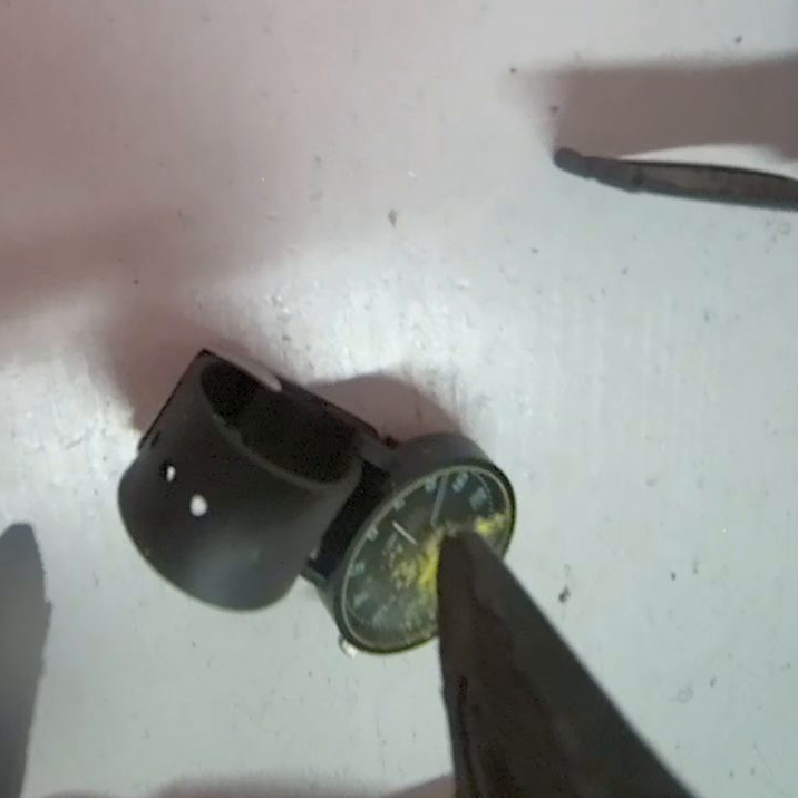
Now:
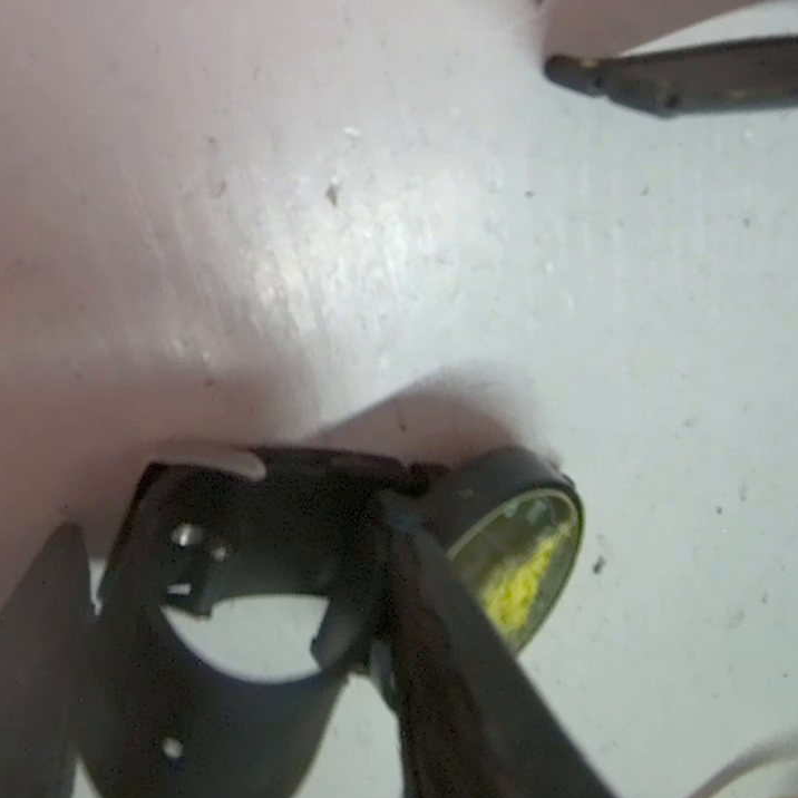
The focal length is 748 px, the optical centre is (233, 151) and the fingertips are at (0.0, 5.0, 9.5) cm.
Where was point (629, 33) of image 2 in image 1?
[619, 145]
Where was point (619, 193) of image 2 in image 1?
[604, 267]
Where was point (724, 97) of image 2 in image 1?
[674, 186]
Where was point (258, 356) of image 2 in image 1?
[321, 323]
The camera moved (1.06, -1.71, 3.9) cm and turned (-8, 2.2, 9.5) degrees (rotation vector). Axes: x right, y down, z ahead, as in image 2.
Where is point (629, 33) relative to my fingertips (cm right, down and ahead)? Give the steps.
Match in image 1: (619, 145)
Lens distortion: small
Without the rotation = (619, 145) rotated by (8, -2.2, -9.5) degrees = (575, -20)
Parallax in x = 575 - 629 = -54 px
Pixels from centre = 575 - 233 = 342 px
Depth = (focal length * move right - pixels from centre * move ahead) / parallax = (748 * 1.06 - 342 * 3.9) / (-54) = (792.88 - 1333.8) / (-54) = -540.92 / (-54) = 10.0 cm
Right of the camera = (x - centre x) * depth / focal length = (629 - 233) * 10.0 / 748 = 5.3 cm
Down from the camera = (y - centre y) * depth / focal length = (33 - 151) * 10.0 / 748 = -1.6 cm
Offset = (right, down, depth) - fingertips = (5.3, -1.6, 10.0) - (0.0, 5.0, 9.5) = (5.3, -6.6, 0.5) cm
If I closed now, would that point be between the fingertips? no
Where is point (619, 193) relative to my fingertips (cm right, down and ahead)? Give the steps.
Match in image 1: (604, 267)
Lens distortion: small
Without the rotation = (604, 267) rotated by (8, -2.2, -9.5) degrees = (572, 102)
Parallax in y = 102 - 193 = -91 px
Pixels from centre = 102 - 151 = -49 px
Depth = (focal length * move down - pixels from centre * move ahead) / parallax = (748 * (-1.71) - (-49) * 3.9) / (-91) = (-1279.08 - (-191.1)) / (-91) = -1087.98 / (-91) = 12.0 cm
Right of the camera = (x - centre x) * depth / focal length = (619 - 233) * 12.0 / 748 = 6.2 cm
Down from the camera = (y - centre y) * depth / focal length = (193 - 151) * 12.0 / 748 = 0.7 cm
Offset = (right, down, depth) - fingertips = (6.2, 0.7, 12.0) - (0.0, 5.0, 9.5) = (6.2, -4.3, 2.5) cm
If I closed now, would that point be between the fingertips? no
